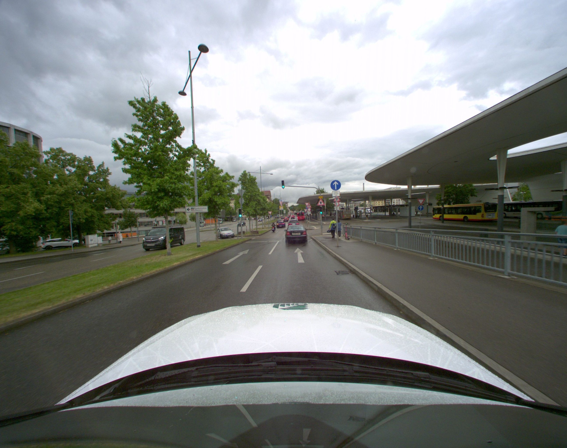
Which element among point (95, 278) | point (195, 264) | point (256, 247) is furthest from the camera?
point (256, 247)

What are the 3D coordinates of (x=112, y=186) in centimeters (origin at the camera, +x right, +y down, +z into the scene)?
(-2176, -441, 2633)

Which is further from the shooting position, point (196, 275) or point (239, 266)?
point (239, 266)

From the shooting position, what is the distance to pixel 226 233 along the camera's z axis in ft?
87.7

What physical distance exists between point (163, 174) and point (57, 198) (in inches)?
677

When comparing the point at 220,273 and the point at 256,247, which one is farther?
the point at 256,247

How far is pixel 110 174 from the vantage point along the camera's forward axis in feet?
93.1

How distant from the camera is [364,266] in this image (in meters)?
6.49

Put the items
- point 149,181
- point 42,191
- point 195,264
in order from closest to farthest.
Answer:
point 195,264 < point 149,181 < point 42,191

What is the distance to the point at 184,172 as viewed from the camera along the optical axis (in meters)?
11.1

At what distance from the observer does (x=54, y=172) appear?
2105 cm

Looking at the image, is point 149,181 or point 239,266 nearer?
point 239,266

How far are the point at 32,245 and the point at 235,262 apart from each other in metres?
31.6

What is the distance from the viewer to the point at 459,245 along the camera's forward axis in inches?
239

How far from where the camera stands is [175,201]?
10282mm

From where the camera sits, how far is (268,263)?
8419 millimetres

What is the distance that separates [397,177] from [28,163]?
3861 centimetres

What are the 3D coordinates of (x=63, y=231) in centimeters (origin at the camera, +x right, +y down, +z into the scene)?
(-2909, 106, 2758)

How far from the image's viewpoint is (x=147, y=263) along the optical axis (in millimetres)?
8739

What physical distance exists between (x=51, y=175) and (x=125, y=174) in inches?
768

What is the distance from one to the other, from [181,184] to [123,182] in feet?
8.44

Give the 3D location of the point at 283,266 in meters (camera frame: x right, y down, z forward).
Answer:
(-0.14, 1.55, 7.63)

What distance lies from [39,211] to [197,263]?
19914 millimetres
